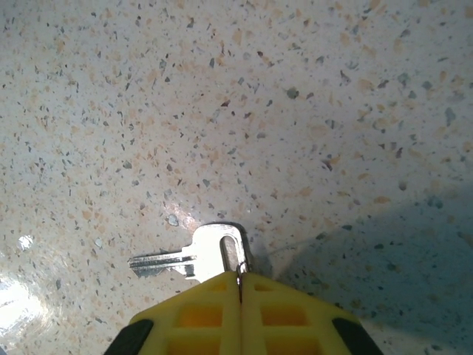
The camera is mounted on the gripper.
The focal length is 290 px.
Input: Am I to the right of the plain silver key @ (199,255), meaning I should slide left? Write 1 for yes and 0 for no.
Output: 1
